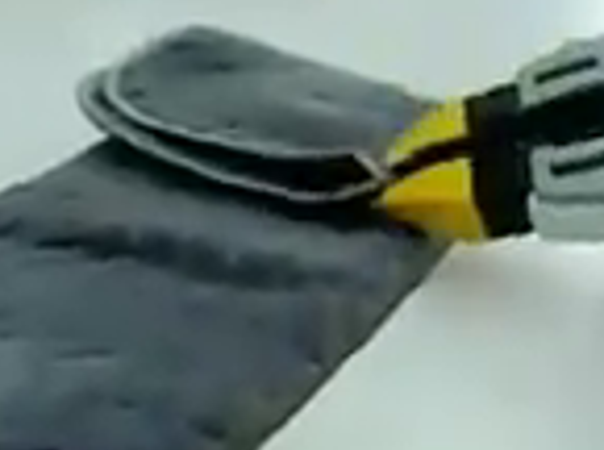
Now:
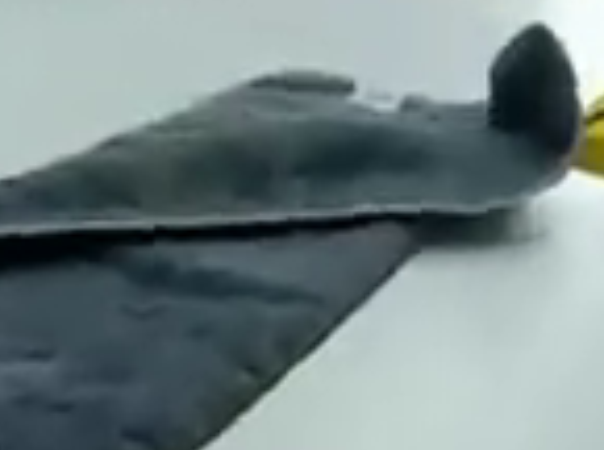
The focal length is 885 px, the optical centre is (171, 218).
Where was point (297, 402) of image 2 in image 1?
[366, 399]
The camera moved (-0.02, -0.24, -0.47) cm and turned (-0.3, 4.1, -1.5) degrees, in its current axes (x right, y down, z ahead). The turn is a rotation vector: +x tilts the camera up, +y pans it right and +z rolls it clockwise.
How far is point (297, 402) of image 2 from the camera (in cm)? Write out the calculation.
Same point in image 1: (366, 399)
Lens distortion: small
With the camera's turn undone = (366, 399) rotated by (0.3, -4.1, 1.5) degrees = (296, 396)
Shift in y = 396 − 402 = -6 px, too small to triangulate
Estimated depth ≈ 26.1 cm
